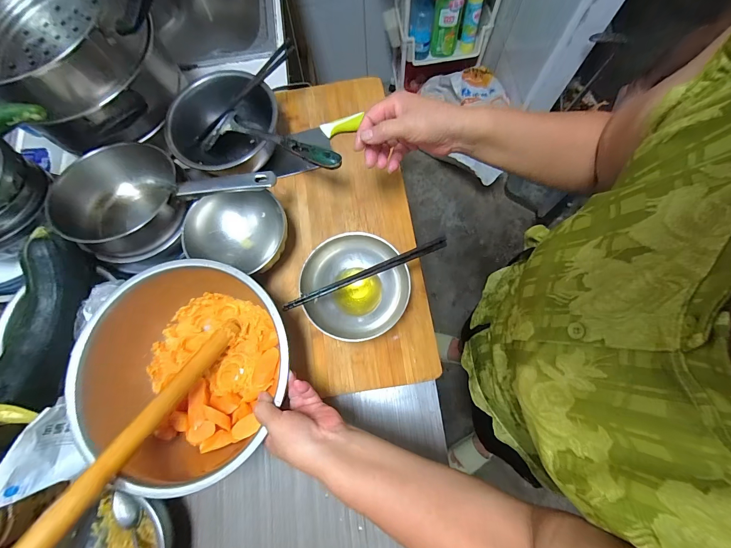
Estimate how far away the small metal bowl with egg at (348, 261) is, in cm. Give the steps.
Opposite edges: (298, 287), (411, 287)
True span ≈ 16.7 cm
Span in pixels = 411 − 298 = 113 px
Focal length ≈ 320 px
Distance from the camera = focal length × true span / span in pixels = 320 × 16.7 / 113 = 47.3 cm
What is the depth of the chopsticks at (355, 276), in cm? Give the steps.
Opposite edges: (283, 309), (446, 240)
True span ≈ 24.4 cm
Span in pixels = √((446 − 283)² + (309 − 240)²) = 177 px
Distance from the camera = focal length × true span / span in pixels = 320 × 24.4 / 177 = 44.1 cm
